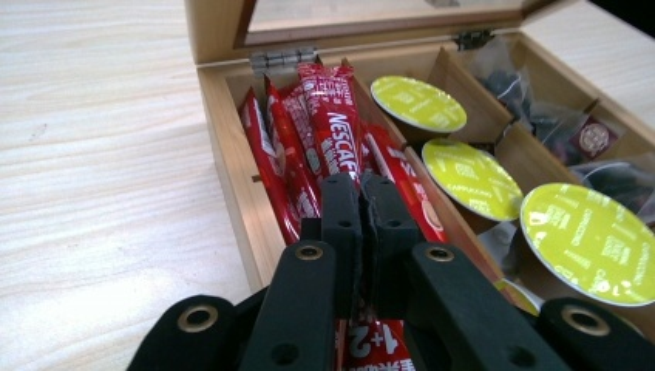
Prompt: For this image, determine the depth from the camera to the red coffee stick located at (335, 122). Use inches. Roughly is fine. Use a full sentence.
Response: The camera is 5 inches from the red coffee stick located at (335, 122).

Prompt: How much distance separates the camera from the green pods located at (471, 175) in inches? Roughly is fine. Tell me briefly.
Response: It's 6 inches away.

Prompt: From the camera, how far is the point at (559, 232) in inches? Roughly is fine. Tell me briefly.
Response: The depth is 5 inches.

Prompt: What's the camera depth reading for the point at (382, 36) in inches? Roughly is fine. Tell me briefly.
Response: 8 inches from the camera.

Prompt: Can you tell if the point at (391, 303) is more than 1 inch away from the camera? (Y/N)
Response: Y.

